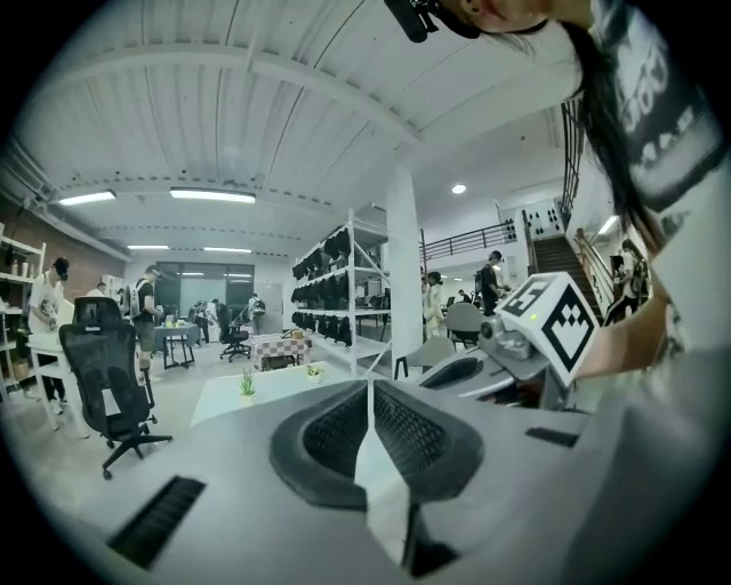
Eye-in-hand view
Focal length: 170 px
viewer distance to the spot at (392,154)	6 feet
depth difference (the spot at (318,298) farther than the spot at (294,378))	5 feet
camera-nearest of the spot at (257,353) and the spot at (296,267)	the spot at (257,353)
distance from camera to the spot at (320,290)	7 feet
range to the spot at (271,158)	6 feet
